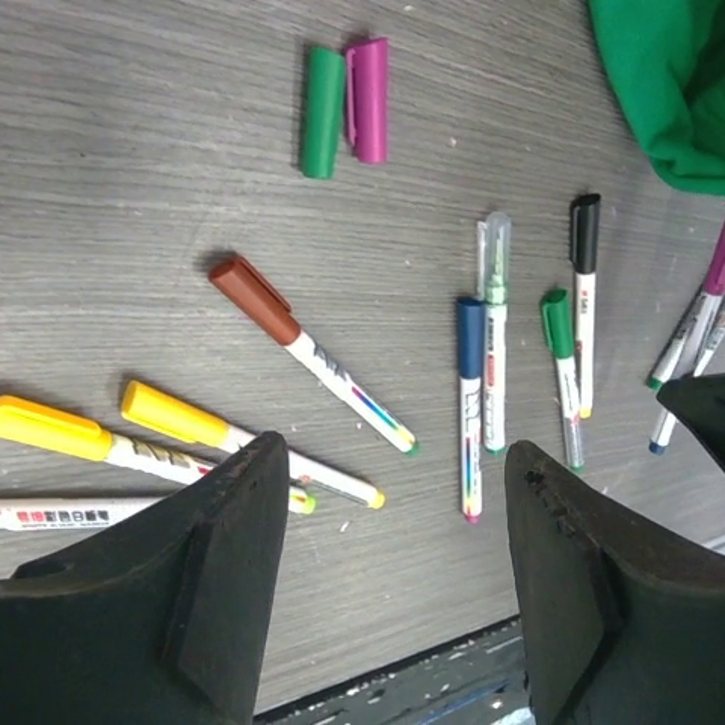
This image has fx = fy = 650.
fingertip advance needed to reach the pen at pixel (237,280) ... 8.4 centimeters.
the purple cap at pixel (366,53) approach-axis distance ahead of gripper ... 13.8 centimeters.
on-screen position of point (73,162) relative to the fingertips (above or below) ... Above.
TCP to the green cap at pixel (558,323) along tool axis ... 15.7 centimeters.
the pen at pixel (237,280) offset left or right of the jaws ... Left: 5.5 centimeters.
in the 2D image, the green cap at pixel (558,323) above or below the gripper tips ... Above.
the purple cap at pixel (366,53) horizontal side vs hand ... Left.
